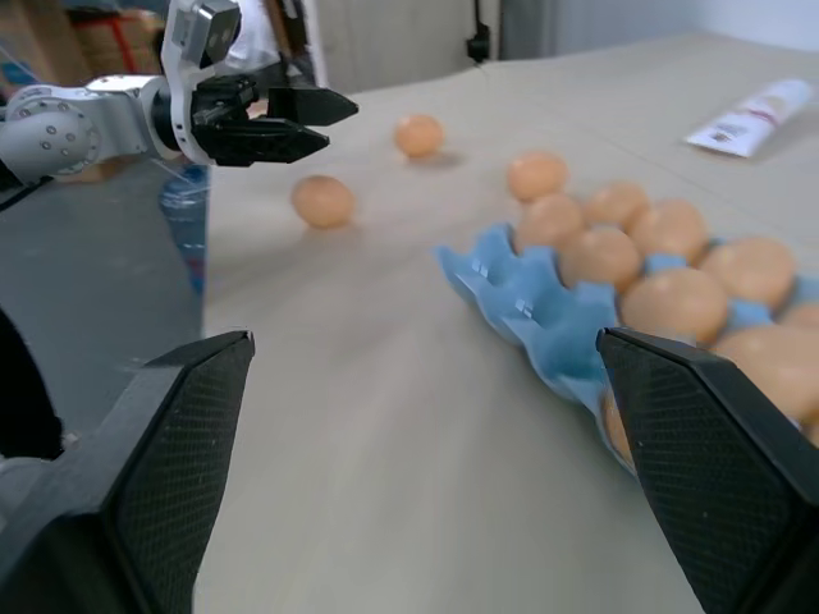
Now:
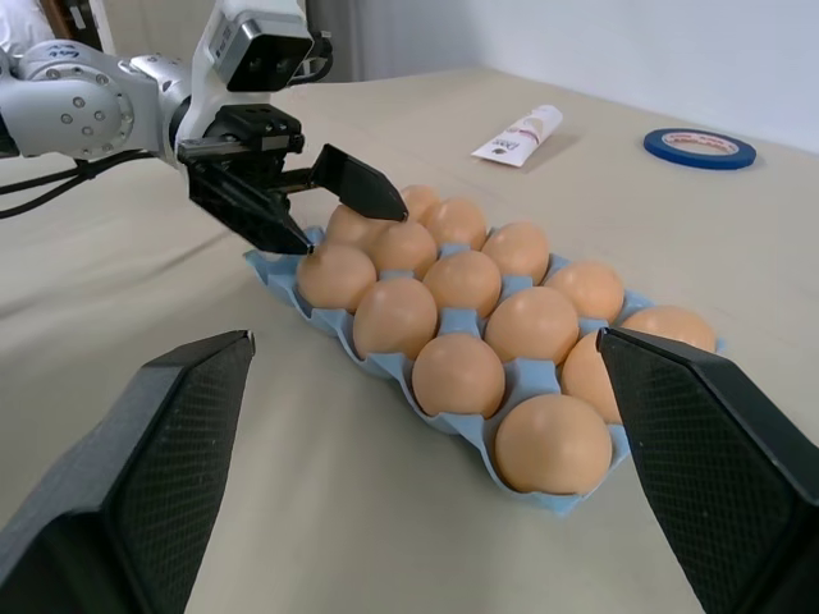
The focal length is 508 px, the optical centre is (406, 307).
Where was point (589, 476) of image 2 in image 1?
out of view
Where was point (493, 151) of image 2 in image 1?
[712, 137]
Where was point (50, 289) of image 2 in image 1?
[255, 268]
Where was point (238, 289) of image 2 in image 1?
[420, 283]
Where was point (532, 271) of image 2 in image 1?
[769, 297]
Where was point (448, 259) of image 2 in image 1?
[655, 274]
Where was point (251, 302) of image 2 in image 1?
[432, 298]
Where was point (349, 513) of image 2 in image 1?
[525, 552]
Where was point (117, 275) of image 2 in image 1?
[310, 259]
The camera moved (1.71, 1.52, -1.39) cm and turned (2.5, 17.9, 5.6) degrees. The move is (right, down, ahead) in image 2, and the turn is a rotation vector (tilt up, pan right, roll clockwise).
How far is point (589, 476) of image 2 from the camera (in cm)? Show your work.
Match in image 1: out of view, so can't triangulate
Depth ≈ 19.6 cm
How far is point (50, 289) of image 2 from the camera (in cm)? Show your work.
Match in image 1: (255, 268)
Lens distortion: small
Corrected for the turn = (255, 268) rotated by (-2.5, -17.9, -5.6) degrees = (56, 312)
Disparity in y = 312 - 289 = 23 px
Pixels from centre = 312 - 307 = 5 px
Depth = (focal length × move down - pixels from centre × move ahead) / disparity = (508 × 1.52 - 5 × (-1.39)) / 23 = (772.16 - (-6.95)) / 23 = 779.11 / 23 = 33.9 cm
